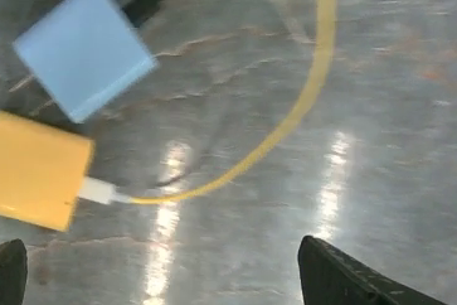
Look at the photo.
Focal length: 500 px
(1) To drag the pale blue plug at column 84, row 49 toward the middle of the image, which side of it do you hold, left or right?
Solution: Right.
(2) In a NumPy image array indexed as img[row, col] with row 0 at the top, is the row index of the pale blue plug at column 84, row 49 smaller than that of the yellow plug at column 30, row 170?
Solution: Yes.
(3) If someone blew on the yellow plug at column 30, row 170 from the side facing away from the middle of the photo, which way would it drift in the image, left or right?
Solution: Right.
